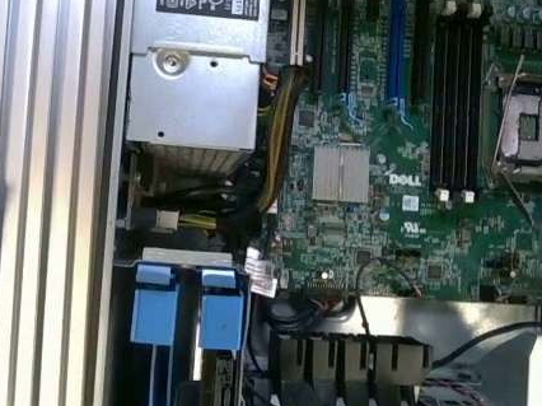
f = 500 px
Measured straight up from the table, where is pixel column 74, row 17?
approx. 0.0 inches
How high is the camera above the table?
approx. 15.8 inches
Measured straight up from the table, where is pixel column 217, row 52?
approx. 6.5 inches
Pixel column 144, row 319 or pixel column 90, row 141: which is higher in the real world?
pixel column 144, row 319
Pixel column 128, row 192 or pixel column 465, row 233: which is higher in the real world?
pixel column 128, row 192
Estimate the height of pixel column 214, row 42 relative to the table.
approx. 6.5 inches
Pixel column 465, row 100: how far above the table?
approx. 0.8 inches
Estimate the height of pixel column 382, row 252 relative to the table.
approx. 0.8 inches
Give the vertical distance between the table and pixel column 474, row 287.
approx. 0.7 inches
